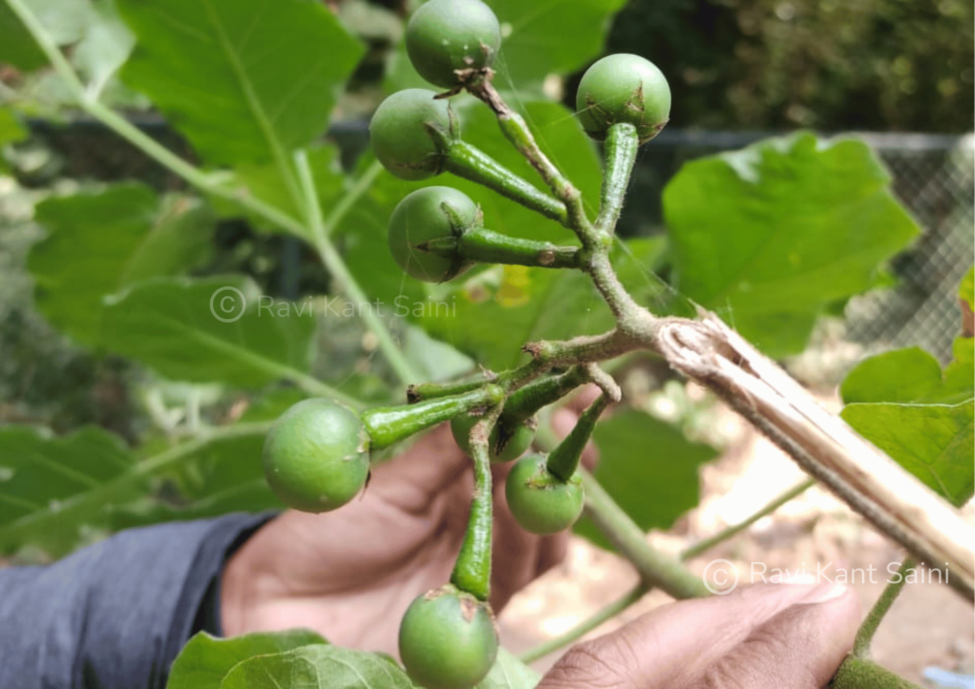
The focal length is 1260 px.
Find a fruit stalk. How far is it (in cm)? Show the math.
Pixel: (477, 520)
Endpoints: (472, 594), (485, 415)
Size in the image = √((485 - 472)² + (594 - 415)²) = 179 px
Physical size ≈ 2.2 cm
Distance = focal length × physical size / size in the image = 1260 × 2.2 / 179 = 15.5 cm
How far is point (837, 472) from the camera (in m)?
0.143
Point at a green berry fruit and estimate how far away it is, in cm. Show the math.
Pixel: (316, 456)
Endpoints: (308, 510), (323, 399)
Size in the image = √((323 - 308)² + (510 - 399)²) = 112 px
Physical size ≈ 1.3 cm
Distance = focal length × physical size / size in the image = 1260 × 1.3 / 112 = 14.6 cm
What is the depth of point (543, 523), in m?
0.166
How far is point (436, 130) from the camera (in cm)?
15.6
